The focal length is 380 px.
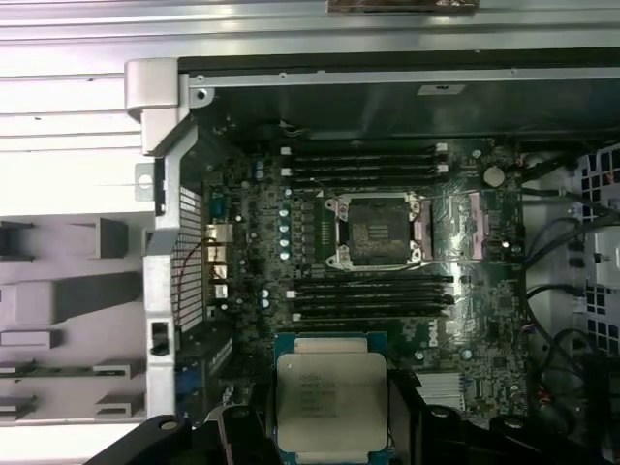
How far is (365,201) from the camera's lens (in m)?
0.376

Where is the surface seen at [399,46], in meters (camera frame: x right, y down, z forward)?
(0.095, -0.202, 0.401)

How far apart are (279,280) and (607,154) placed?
12.91 inches

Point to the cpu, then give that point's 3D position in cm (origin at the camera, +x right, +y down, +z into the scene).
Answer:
[333,403], at (0.9, 6.2, 14.3)

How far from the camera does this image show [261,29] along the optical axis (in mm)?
402

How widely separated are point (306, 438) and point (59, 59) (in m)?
0.455

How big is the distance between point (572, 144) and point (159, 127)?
39.4 cm

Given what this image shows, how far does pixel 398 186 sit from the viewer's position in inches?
14.82

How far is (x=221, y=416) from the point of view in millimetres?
107

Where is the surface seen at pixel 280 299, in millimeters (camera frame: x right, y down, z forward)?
(-29, 61, 375)

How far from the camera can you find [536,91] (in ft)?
0.852

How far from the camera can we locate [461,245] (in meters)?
0.375

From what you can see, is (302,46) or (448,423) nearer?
(448,423)

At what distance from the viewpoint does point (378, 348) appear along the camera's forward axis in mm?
150

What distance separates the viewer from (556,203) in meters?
0.390

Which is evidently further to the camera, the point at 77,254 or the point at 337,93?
the point at 77,254

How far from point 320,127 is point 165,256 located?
18.6 cm
